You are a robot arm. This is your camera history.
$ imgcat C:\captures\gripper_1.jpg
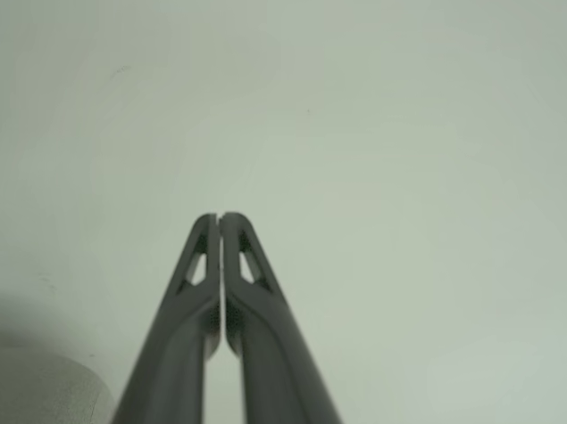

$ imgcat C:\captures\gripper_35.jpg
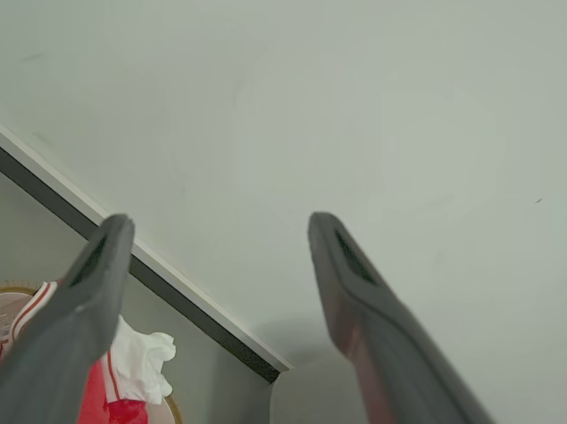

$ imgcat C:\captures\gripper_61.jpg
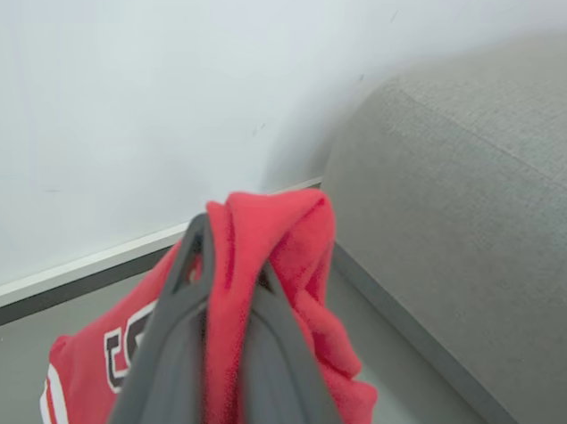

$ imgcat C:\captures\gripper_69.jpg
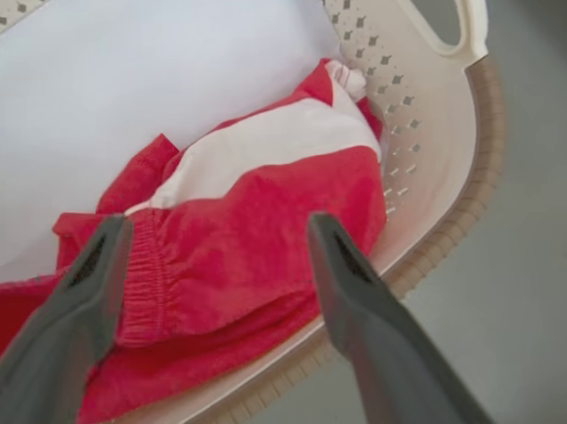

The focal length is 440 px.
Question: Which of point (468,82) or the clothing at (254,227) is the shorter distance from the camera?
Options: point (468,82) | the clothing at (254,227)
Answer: the clothing at (254,227)

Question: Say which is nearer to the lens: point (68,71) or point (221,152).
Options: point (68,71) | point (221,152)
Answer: point (221,152)

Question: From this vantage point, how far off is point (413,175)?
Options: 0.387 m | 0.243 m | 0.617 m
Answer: 0.243 m

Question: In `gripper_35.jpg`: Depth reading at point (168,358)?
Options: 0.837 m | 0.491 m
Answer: 0.491 m

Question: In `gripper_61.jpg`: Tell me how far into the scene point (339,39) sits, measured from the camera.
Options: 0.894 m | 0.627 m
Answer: 0.627 m

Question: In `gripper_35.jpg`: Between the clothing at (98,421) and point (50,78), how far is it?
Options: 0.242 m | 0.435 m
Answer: 0.435 m

